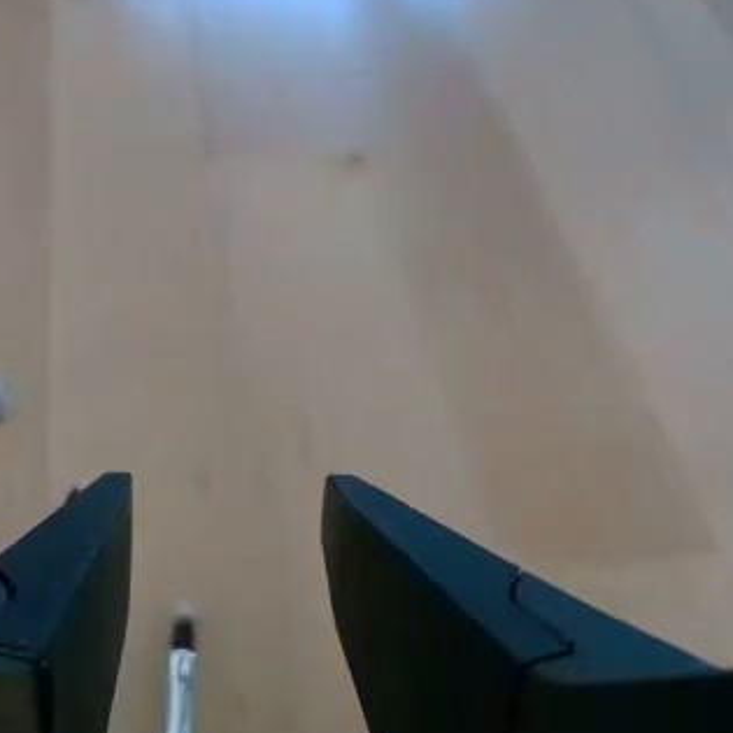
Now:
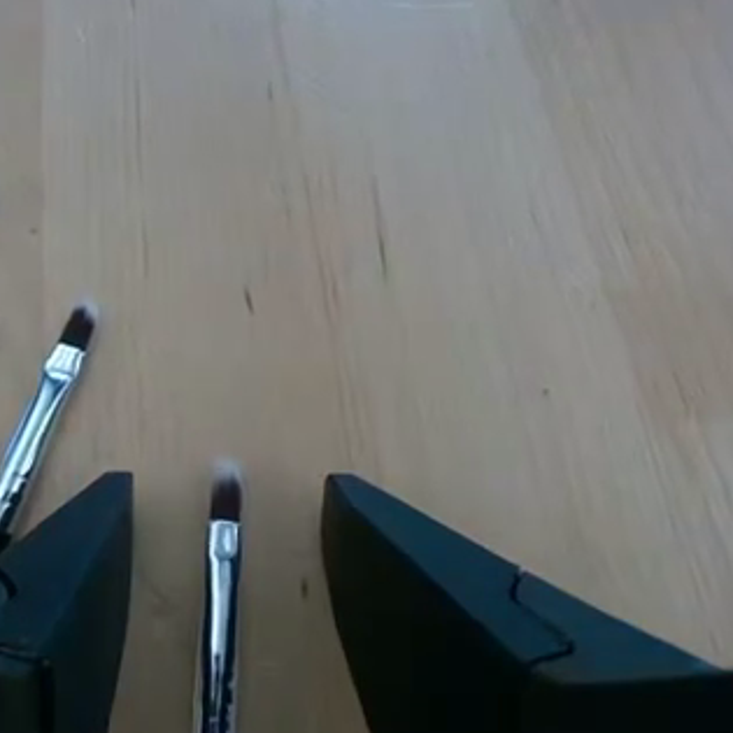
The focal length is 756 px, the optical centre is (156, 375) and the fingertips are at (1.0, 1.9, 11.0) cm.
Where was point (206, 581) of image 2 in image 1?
[167, 697]
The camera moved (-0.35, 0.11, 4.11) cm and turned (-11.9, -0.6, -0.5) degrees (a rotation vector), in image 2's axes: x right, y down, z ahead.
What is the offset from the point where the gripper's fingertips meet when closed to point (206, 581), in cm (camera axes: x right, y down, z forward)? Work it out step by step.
In image 1: (167, 697)
Lens distortion: small
With the camera's turn undone = (167, 697) rotated by (11.9, 0.6, 0.5) degrees = (172, 524)
Shift in y = 524 - 581 = -57 px
Pixels from centre = 524 - 375 = 149 px
Depth = (focal length × move down - pixels from centre × move ahead) / shift = (756 × 0.11 - 149 × 4.11) / (-57) = (83.16 - 612.39) / (-57) = -529.23 / (-57) = 9.3 cm
Right of the camera = (x - centre x) × depth / focal length = (206 - 156) × 9.3 / 756 = 0.6 cm
Down from the camera = (y - centre y) × depth / focal length = (581 - 375) × 9.3 / 756 = 2.5 cm
From the fingertips = (right, down, depth) - fingertips = (0.6, 2.5, 9.3) - (1.0, 1.9, 11.0) = (-0.4, 0.6, -1.7) cm
Between the fingers? yes
